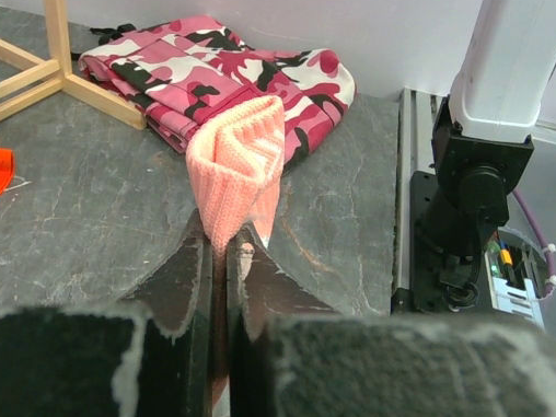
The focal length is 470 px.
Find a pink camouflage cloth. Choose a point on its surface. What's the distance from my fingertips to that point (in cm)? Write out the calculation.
Where the fingertips would meet: at (222, 219), depth: about 14.9 cm
Pink camouflage cloth: at (181, 66), depth: about 59.7 cm
Forward = object depth - fingertip depth = 59.7 - 14.9 = 44.8 cm
Right of the fingertips: about -5.8 cm
Down from the fingertips: about -13.7 cm
Straight-line distance = sqrt(forward^2 + right^2 + down^2) = sqrt(44.8^2 + (-5.8)^2 + (-13.7)^2) = 47.2 cm
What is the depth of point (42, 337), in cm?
3.2
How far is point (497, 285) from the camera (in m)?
0.45
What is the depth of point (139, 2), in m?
0.76
